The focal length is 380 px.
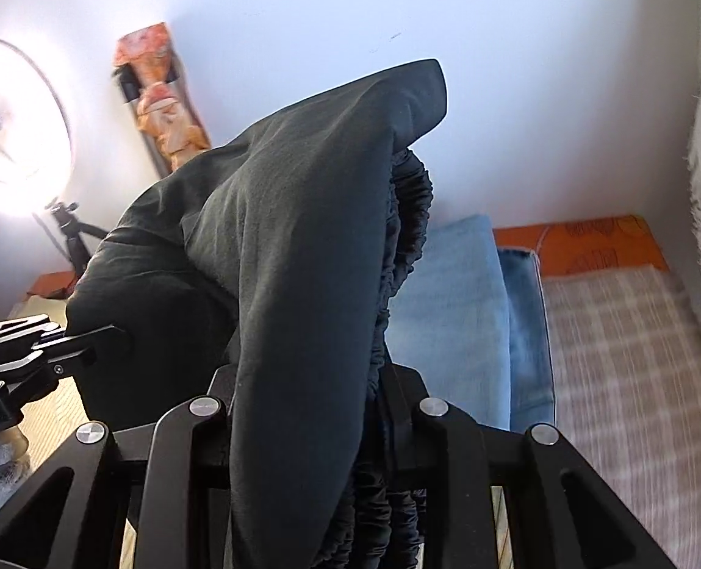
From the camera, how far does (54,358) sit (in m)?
0.162

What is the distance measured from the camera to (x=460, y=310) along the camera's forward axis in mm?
311

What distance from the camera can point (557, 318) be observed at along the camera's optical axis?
0.332m

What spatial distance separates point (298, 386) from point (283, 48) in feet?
1.079

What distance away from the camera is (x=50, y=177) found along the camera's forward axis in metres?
0.340

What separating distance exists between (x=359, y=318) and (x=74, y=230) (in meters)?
0.520

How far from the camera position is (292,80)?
32.4 cm

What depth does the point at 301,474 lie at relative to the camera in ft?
0.236

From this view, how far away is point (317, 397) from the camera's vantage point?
7.8 centimetres

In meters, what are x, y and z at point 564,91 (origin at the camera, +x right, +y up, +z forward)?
(0.217, 0.179, 0.292)

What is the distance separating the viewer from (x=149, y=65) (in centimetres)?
26.5

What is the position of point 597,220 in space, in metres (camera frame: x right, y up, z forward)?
(0.313, 0.069, 0.396)

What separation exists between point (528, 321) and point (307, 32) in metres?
0.324

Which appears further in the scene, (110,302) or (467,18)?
(467,18)

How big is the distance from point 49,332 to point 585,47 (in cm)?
48.5

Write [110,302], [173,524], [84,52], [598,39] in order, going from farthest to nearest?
[84,52]
[598,39]
[110,302]
[173,524]

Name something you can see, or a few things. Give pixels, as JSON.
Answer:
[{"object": "bed", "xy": [634, 343]}]
